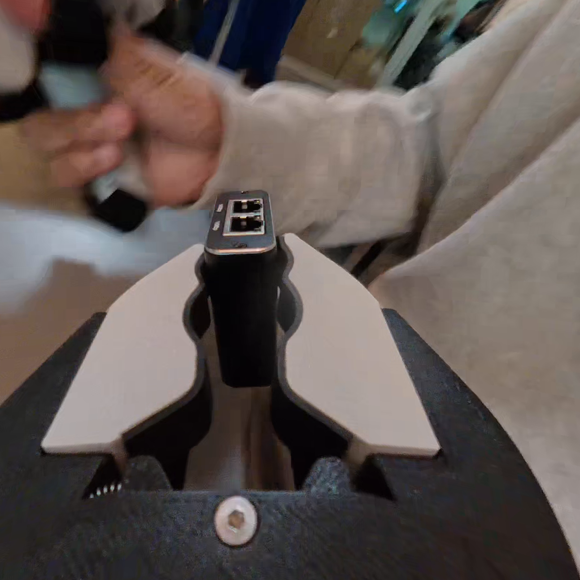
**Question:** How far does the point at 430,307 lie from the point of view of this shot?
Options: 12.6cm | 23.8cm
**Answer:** 23.8cm

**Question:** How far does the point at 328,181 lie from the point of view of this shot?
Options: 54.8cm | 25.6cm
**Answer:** 25.6cm

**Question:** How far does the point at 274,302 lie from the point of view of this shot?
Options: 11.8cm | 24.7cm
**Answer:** 11.8cm

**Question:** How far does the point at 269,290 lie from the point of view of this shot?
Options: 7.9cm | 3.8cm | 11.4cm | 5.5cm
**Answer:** 11.4cm

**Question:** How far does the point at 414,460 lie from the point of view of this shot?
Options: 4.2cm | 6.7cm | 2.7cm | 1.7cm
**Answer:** 6.7cm

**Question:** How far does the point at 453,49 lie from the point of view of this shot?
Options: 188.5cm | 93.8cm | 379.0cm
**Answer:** 379.0cm

